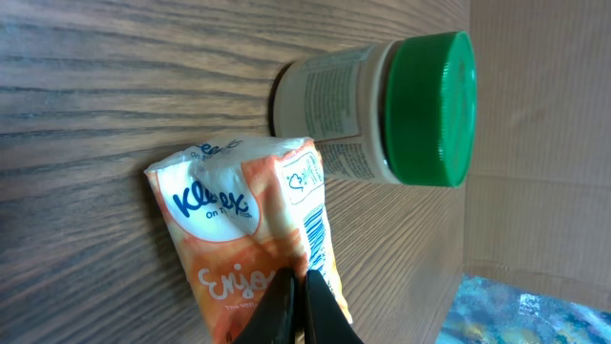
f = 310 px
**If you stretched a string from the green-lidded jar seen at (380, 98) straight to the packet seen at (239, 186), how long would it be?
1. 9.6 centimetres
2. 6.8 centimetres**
2

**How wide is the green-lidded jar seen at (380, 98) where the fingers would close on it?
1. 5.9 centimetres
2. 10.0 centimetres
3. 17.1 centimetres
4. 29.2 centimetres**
1

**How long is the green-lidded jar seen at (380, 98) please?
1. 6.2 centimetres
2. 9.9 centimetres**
2

